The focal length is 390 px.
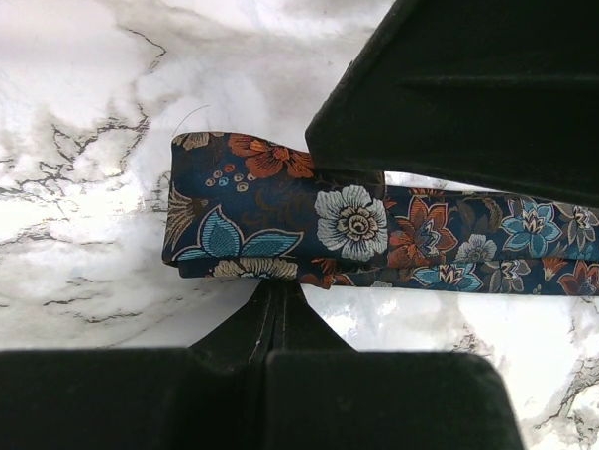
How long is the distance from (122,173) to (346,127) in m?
0.083

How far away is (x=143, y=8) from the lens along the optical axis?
14.1 centimetres

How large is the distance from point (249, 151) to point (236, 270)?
0.035 metres

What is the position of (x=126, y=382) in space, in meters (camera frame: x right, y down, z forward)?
(-0.015, 0.013, 0.032)

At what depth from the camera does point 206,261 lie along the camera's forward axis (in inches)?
4.29

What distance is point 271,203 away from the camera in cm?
10.9

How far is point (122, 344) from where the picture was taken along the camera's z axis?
0.133 metres

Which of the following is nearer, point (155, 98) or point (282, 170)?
point (282, 170)

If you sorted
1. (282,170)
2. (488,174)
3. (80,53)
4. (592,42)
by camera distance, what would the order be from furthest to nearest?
1. (80,53)
2. (282,170)
3. (488,174)
4. (592,42)

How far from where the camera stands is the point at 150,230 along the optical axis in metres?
0.138

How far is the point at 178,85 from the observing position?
0.475 ft

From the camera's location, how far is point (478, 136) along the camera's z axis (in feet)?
0.277

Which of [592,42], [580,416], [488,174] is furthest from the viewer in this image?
[580,416]

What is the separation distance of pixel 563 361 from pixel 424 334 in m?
0.098

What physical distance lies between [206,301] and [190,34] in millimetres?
101

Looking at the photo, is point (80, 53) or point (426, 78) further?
point (80, 53)

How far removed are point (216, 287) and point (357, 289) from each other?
0.200 ft

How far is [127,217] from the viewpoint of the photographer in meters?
0.136

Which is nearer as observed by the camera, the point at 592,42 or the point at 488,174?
the point at 592,42

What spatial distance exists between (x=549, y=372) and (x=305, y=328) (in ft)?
0.618

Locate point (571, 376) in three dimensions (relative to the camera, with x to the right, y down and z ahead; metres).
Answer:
(0.153, 0.085, 0.214)

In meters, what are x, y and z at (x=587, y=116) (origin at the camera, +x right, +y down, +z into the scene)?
(0.052, -0.020, 0.070)

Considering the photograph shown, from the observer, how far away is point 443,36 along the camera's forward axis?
75 millimetres
